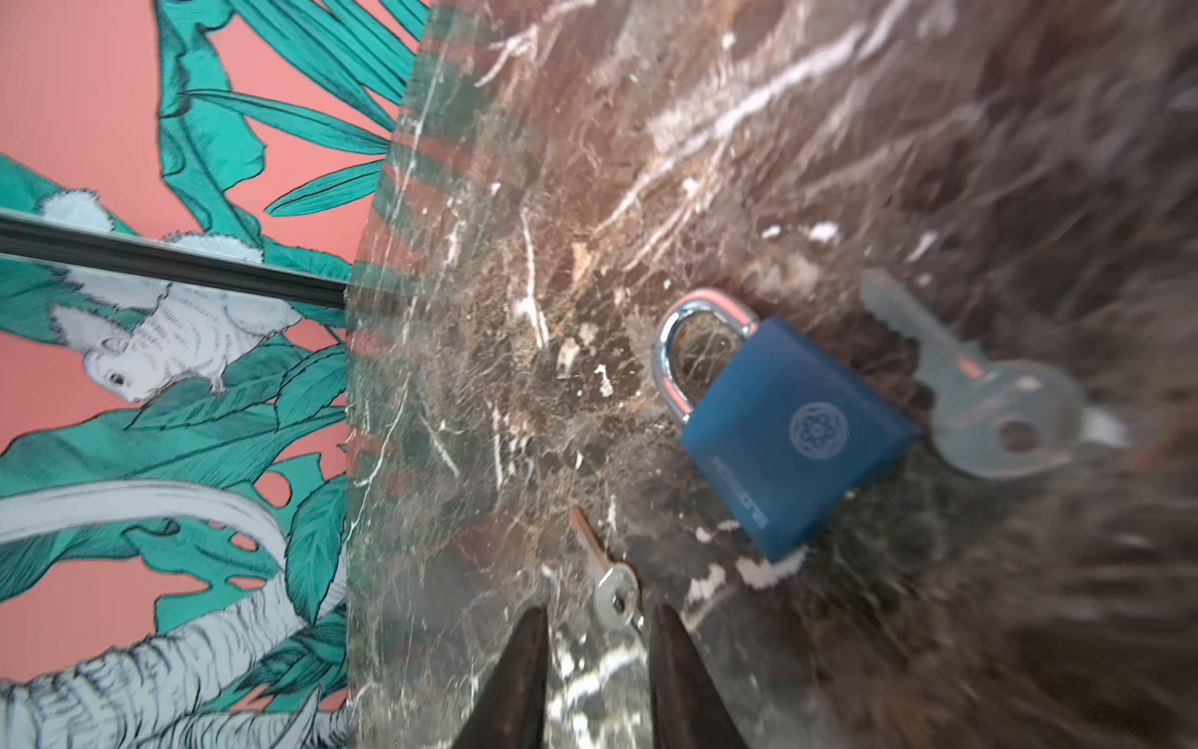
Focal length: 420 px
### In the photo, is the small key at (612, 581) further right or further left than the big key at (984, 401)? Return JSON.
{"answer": "left"}

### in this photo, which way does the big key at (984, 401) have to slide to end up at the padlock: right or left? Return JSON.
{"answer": "left"}

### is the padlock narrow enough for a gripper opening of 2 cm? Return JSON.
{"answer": false}

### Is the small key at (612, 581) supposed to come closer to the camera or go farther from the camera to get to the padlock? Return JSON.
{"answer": "closer"}

